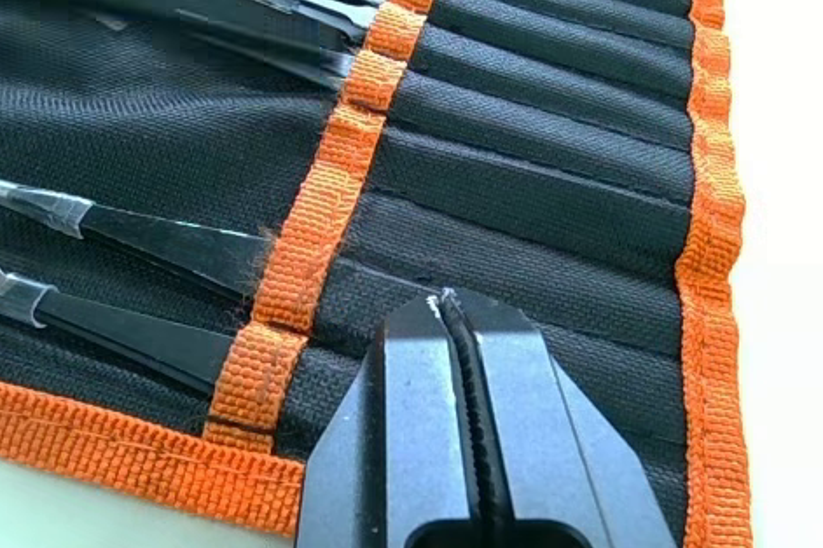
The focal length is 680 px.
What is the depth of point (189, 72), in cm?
13.5
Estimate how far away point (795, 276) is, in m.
0.129
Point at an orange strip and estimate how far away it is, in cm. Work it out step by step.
Pixel: (51, 433)
Edge pixels: (46, 470), (66, 399)
Span in the image = √((66 - 46)² + (470 - 399)²) = 74 px
Actual span ≈ 1.0 cm
Depth = focal length · actual span / span in the image = 680 · 1.0 / 74 = 9.2 cm
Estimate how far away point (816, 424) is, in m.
0.114
